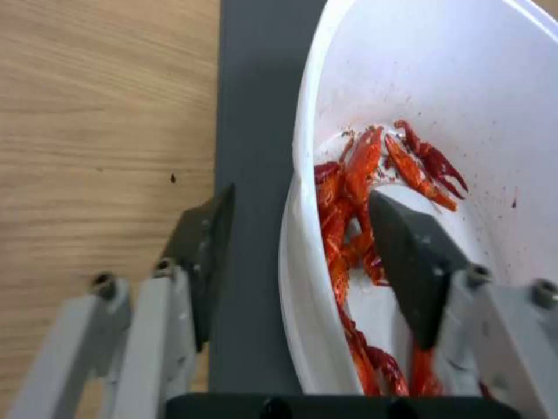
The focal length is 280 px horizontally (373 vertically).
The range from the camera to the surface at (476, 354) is 0.072 m.
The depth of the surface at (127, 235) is 0.159 m.
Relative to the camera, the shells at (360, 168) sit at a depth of 0.188 m.
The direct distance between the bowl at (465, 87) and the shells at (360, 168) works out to 0.085 m.
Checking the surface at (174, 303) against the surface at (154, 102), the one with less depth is the surface at (174, 303).
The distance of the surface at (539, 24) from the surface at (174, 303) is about 0.225 m.
